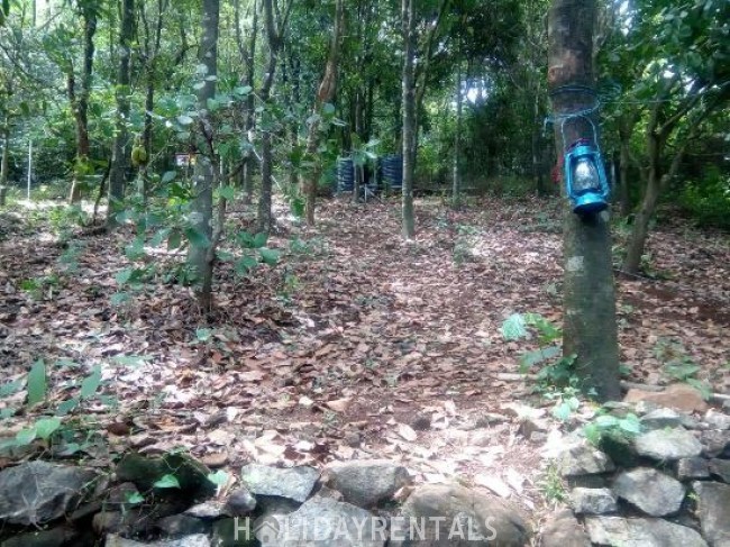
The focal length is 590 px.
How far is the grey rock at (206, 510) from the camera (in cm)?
253.5
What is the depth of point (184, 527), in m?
2.48
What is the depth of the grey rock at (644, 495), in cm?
276.6
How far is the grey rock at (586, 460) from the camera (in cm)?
284.5
